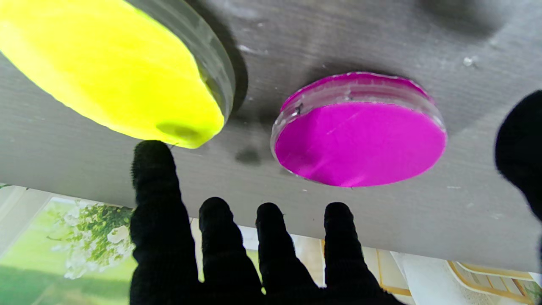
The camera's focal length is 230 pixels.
**Question:** How far does the yellow dish at [109, 71] lie from the point of view of this shot?
**Answer:** 0.089 m.

**Question:** i need the depth for the magenta dish at [359, 140]
**Answer:** 0.113 m.

**Question:** I want to know how far pixel [455, 151] is from the camera.
**Answer:** 0.139 m.

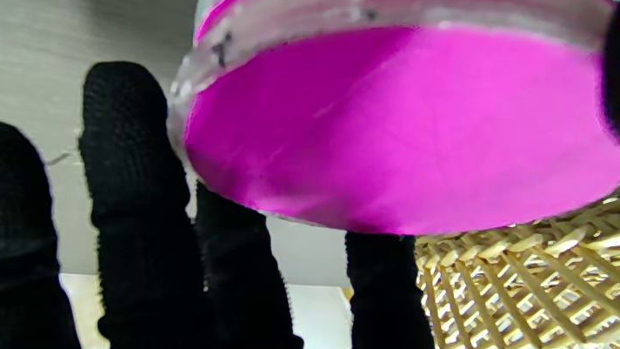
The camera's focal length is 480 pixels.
**Question:** How far does pixel [76, 127] lie from the point of view of this shot?
**Answer:** 0.163 m.

**Question:** i need the depth for pixel [329, 261]
**Answer:** 0.476 m.

**Question:** I want to know how far pixel [453, 253] is from the camera.
**Answer:** 0.226 m.

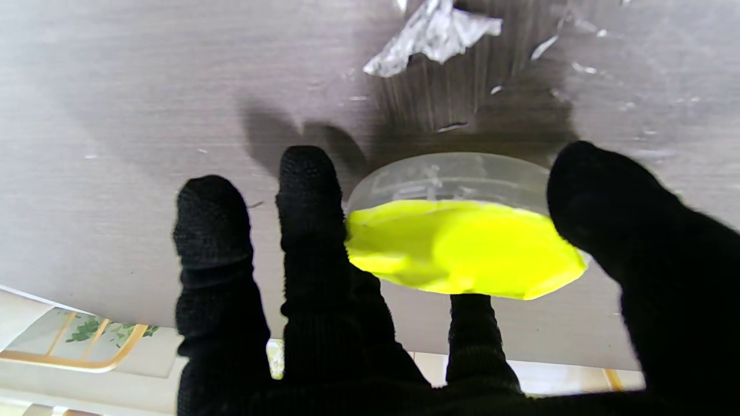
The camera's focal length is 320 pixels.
**Question:** How far does pixel [36, 181] lie from the point of view of this shot?
**Answer:** 0.143 m.

**Question:** i need the depth for pixel [413, 153]
**Answer:** 0.101 m.

**Question:** I want to know how far pixel [63, 260] is from the camera.
**Answer:** 0.245 m.

